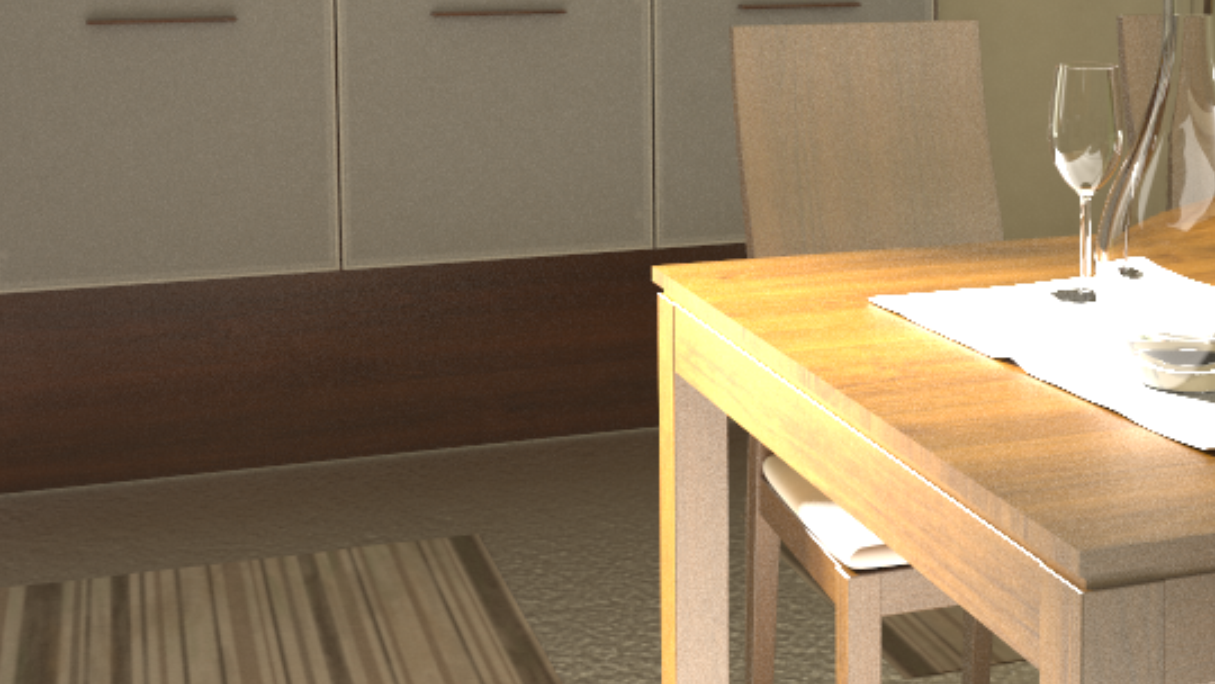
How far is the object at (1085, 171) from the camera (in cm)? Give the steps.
Edges: (1086, 65), (1086, 303)
Physical size ≈ 23.6 cm
Size in the image = 303 − 65 = 238 px
Focal length ≈ 2000 px
Distance from the camera = focal length × physical size ÷ size in the image = 2000 × 23.6 ÷ 238 = 198.3 cm
